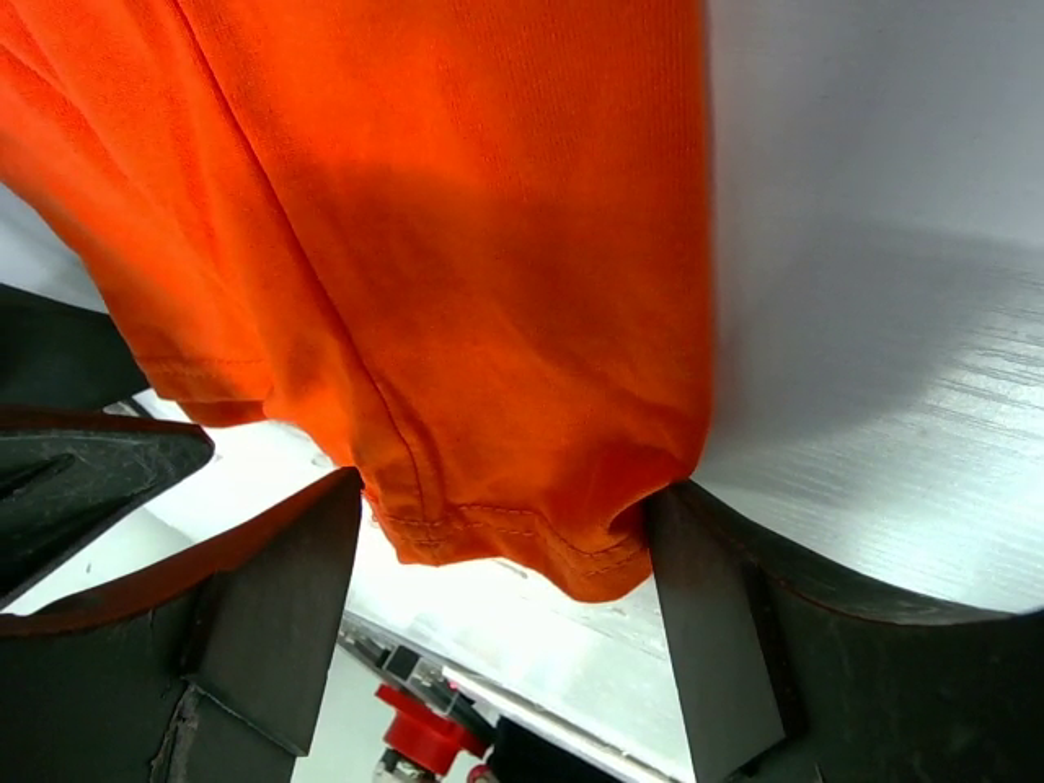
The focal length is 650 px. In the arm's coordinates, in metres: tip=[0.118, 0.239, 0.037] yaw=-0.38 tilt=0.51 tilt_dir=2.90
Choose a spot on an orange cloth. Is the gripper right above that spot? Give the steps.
Orange cloth: at (403, 229)
Spot straight below the gripper: (505, 475)
Offset right in the image ~ -0.021 m
Offset up in the image ~ 0.058 m
Image right, in the arm's axes = (cos(yaw), sin(yaw)) = (cos(-0.38), sin(-0.38)) = (0.929, -0.371)
Image up, in the arm's axes = (-sin(yaw), cos(yaw)) = (0.371, 0.929)
Move = offset right * image right + offset up * image up = -0.021 * (0.929, -0.371) + 0.058 * (0.371, 0.929) = (0.002, 0.062) m
New position = tip + move = (0.118, 0.239) + (0.002, 0.062) = (0.120, 0.301) m
Length of the move = sqrt(0.002**2 + 0.062**2) = 0.062 m
Lined up (within 0.02 m)? 0.062 >= 0.02, so no
